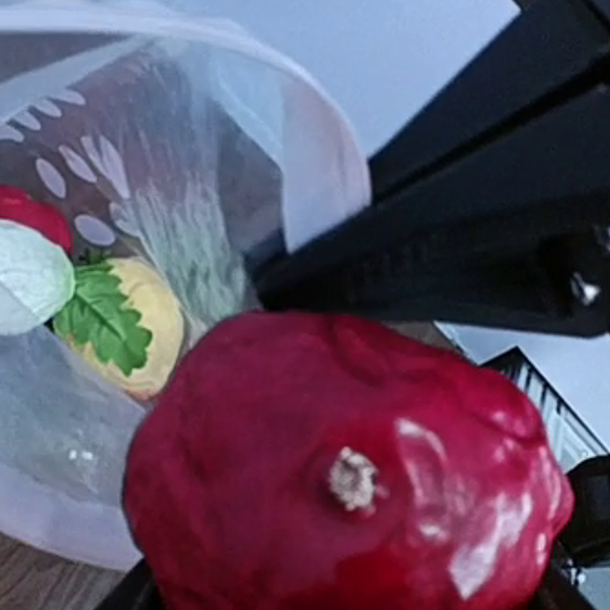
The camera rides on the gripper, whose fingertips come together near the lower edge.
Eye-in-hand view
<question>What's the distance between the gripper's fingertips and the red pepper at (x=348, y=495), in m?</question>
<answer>0.041</answer>
